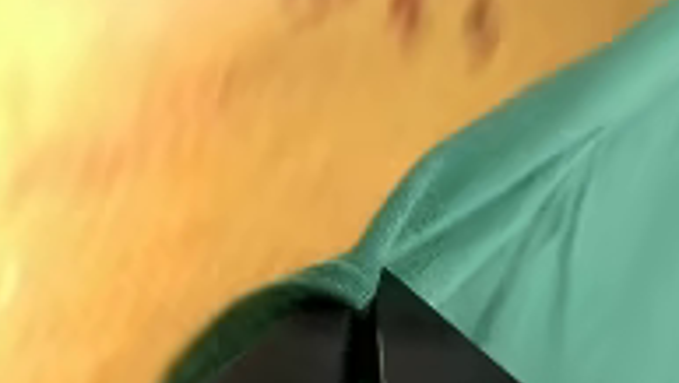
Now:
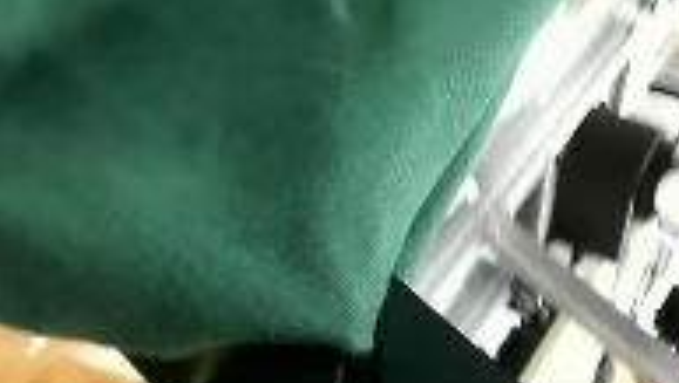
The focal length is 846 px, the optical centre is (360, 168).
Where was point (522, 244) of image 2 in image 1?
out of view
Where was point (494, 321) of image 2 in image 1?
out of view
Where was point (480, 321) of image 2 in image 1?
out of view
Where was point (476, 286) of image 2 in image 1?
out of view
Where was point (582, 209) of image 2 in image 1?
out of view
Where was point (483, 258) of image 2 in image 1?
out of view
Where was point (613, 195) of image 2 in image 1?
out of view
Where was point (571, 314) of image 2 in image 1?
out of view
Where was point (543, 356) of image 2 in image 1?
out of view
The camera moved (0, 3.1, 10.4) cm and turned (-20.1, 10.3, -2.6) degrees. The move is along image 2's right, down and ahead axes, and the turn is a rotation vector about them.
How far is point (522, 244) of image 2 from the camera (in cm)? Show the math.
Same point in image 1: out of view, so can't triangulate
Depth by eye ~ 65.7 cm
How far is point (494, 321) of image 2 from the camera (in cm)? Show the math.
Same point in image 1: out of view, so can't triangulate
Depth by eye ~ 78.4 cm
